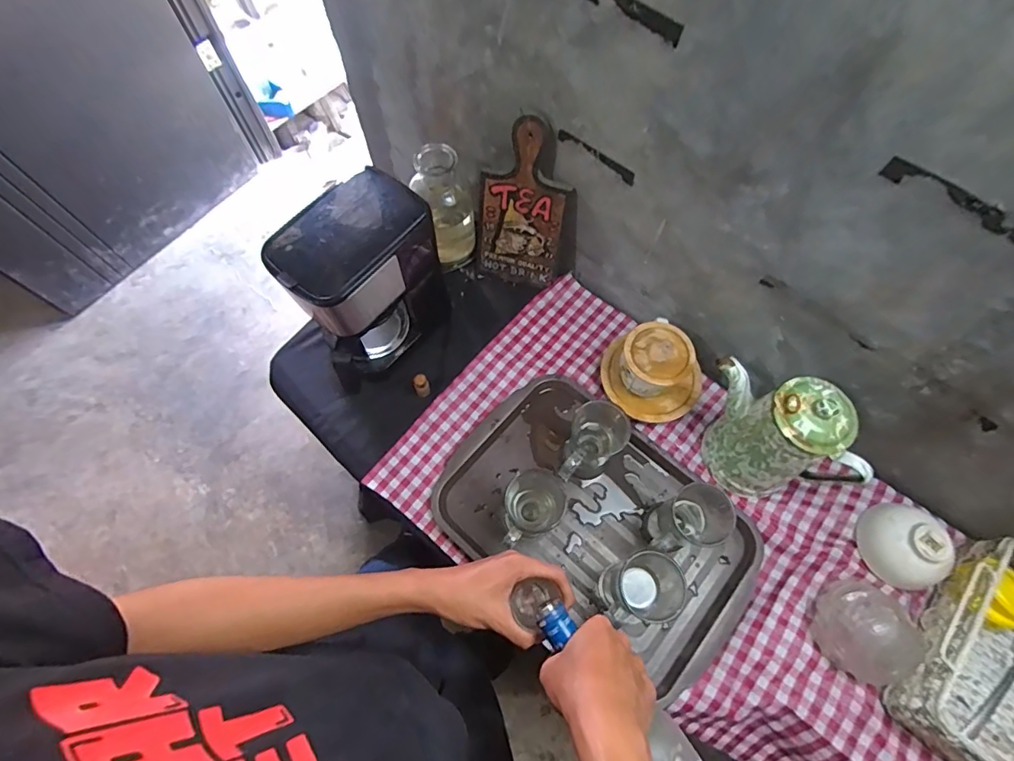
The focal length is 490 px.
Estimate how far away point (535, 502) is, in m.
0.64
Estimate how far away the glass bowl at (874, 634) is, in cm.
60.5
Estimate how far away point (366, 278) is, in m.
0.67
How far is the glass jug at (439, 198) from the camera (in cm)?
83.4
